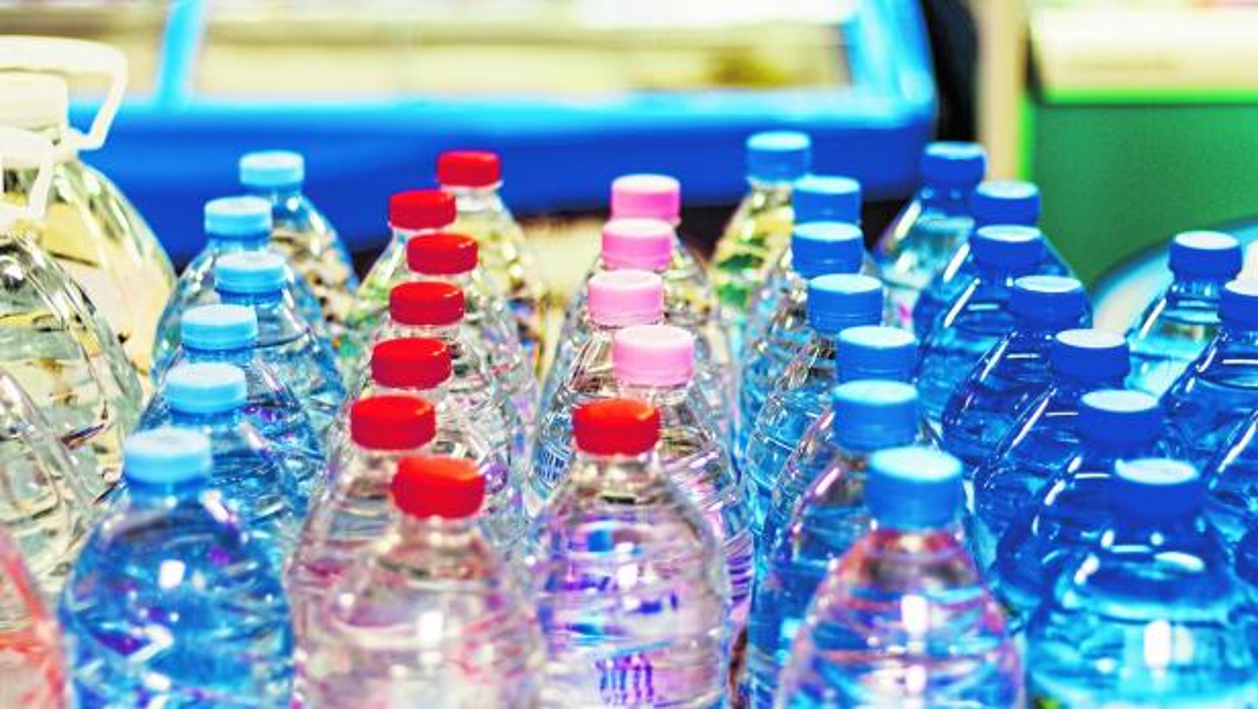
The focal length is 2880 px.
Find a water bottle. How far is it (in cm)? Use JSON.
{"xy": [807, 381], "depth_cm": 112.2}
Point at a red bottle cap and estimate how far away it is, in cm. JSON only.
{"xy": [393, 421], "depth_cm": 94.9}
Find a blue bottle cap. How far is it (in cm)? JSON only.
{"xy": [913, 487], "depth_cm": 90.1}
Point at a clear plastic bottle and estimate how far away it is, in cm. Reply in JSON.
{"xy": [1011, 366], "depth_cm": 111.3}
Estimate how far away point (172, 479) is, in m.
0.93
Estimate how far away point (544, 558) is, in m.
0.98
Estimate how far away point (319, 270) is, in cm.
134.0
